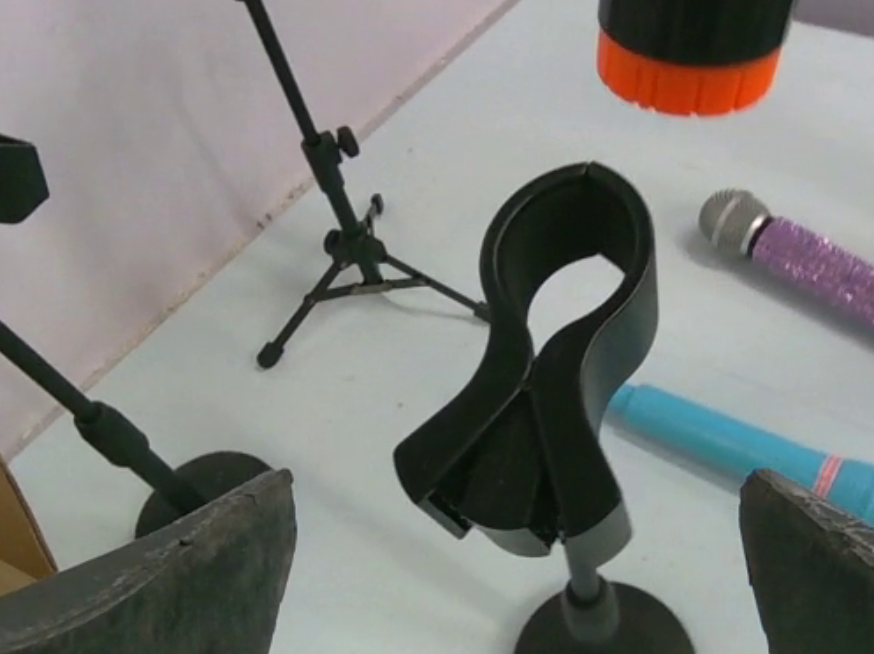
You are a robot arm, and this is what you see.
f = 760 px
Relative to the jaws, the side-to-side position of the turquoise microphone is 12cm right.
